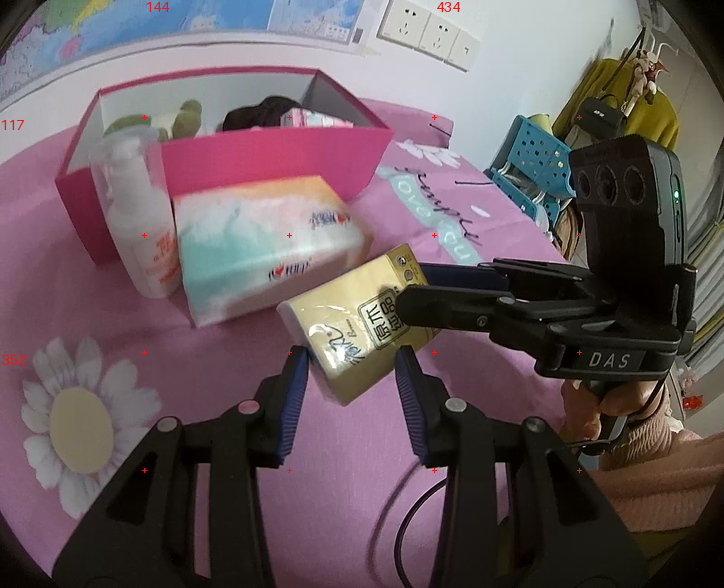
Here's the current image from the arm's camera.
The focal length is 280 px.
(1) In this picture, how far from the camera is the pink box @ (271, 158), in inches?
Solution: 7.4
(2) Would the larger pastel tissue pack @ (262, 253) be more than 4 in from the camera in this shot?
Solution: Yes
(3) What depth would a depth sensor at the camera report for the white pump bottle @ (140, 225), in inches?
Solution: 4.7
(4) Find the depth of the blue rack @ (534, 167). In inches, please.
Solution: 26.1
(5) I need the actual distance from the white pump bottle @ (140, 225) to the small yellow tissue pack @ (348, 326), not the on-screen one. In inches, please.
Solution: 5.0
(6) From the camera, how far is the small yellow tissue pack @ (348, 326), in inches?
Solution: 4.7
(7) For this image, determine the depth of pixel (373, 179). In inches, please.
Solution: 13.2
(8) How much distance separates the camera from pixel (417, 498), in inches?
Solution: 5.4
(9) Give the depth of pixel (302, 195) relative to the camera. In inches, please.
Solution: 7.5
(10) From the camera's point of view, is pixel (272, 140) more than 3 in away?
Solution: Yes
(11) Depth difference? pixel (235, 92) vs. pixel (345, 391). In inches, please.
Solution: 5.7
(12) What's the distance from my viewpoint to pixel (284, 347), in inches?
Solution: 7.1
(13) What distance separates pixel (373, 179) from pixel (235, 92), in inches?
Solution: 8.3
